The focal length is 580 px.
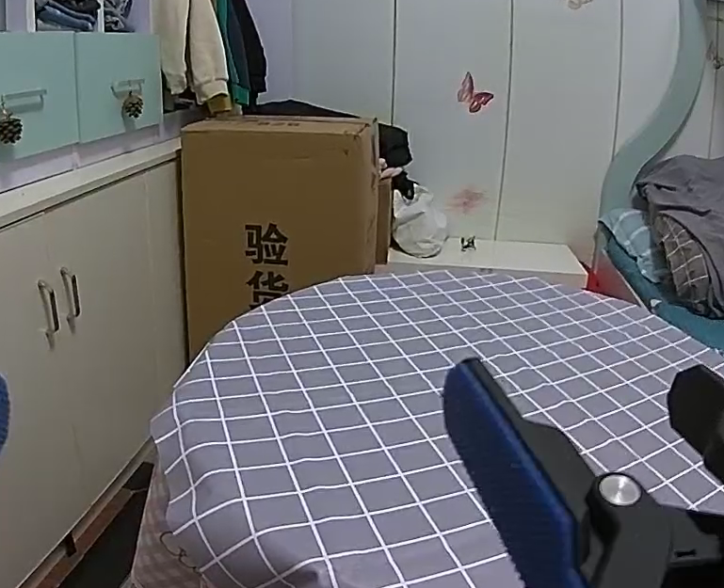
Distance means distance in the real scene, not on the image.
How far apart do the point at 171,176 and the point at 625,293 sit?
1.351 m

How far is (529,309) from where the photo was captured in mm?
710

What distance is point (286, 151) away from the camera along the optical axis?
127.8 centimetres

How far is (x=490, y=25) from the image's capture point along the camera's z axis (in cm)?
175.5

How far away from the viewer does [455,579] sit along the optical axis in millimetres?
325

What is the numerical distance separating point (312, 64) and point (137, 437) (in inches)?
52.22

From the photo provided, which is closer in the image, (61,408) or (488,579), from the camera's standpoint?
(488,579)

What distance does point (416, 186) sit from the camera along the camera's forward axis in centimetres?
191.9

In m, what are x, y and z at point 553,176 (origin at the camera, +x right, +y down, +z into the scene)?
(0.680, -0.381, 1.921)

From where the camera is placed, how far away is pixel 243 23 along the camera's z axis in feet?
5.026

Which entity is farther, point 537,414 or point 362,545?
point 537,414

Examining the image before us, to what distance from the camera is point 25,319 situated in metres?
0.844

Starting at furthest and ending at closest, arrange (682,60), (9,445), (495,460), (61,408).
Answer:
(682,60) → (61,408) → (9,445) → (495,460)

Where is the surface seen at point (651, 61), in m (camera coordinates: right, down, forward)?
(1.053, -0.735, 1.719)

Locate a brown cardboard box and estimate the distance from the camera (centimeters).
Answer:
(277, 230), 135.2 centimeters

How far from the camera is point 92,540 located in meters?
1.120

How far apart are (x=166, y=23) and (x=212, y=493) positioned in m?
1.317

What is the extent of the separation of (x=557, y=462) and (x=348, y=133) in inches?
48.45
